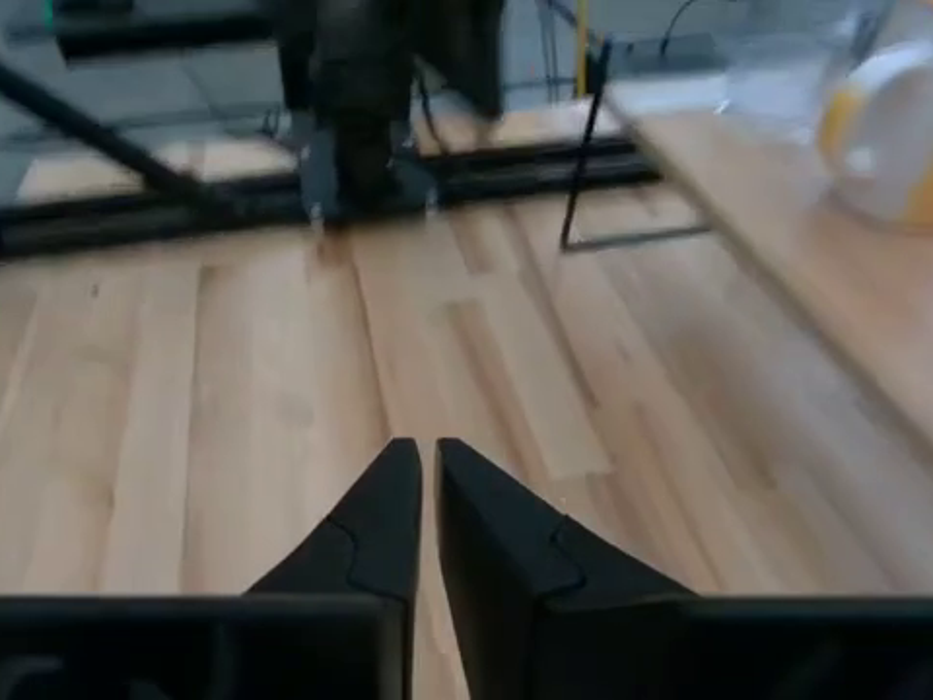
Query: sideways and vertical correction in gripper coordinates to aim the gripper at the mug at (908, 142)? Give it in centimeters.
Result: Go 24.0 centimeters to the right and 4.5 centimeters up.
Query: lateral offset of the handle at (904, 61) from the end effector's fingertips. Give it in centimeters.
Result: It's 22.0 centimeters to the right.
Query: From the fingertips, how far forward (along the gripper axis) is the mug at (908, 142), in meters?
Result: About 0.216 meters.
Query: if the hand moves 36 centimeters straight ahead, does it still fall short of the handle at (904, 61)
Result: no
